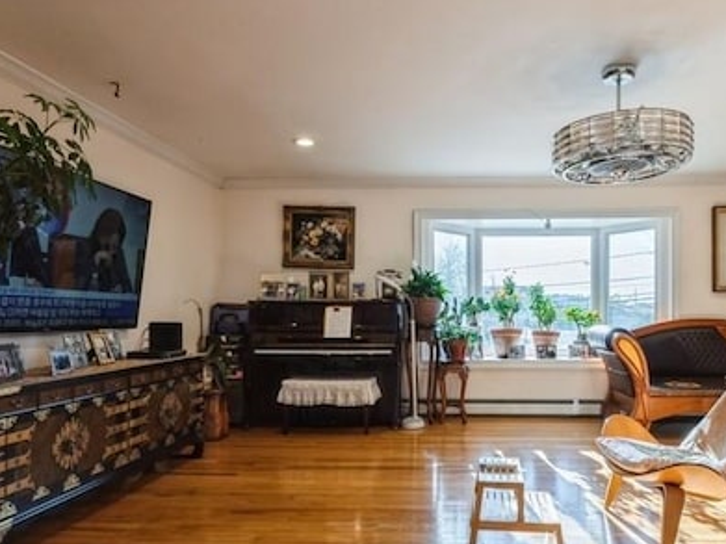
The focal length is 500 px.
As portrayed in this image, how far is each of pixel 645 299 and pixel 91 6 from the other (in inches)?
190

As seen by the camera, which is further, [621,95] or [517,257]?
[517,257]

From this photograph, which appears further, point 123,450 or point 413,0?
point 123,450

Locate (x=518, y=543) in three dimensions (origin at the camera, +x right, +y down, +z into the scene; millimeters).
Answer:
(703, 1221, 2071)

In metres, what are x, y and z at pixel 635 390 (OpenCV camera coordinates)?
(2.29, 0.99, 3.82)

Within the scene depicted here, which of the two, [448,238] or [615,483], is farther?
[448,238]

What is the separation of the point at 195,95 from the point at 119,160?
0.93 m

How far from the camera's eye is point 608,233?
5028 millimetres

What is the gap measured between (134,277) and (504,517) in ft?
9.80

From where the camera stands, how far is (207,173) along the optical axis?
5.08 m

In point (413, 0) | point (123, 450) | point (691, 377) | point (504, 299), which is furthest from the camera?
point (504, 299)

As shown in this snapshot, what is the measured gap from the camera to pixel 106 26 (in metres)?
2.68

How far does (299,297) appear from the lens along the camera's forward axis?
16.5 feet

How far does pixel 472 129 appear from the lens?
12.0ft

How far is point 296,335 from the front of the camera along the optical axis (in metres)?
4.59

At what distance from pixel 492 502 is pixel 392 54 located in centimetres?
236

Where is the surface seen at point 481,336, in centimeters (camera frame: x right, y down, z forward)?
(125, 68, 503)

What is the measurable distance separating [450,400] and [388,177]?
229 cm

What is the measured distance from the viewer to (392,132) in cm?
383

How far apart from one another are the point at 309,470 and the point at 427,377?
73.1 inches

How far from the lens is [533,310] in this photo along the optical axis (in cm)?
500

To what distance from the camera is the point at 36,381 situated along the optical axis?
2389 mm

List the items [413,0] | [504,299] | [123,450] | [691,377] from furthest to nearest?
1. [504,299]
2. [691,377]
3. [123,450]
4. [413,0]
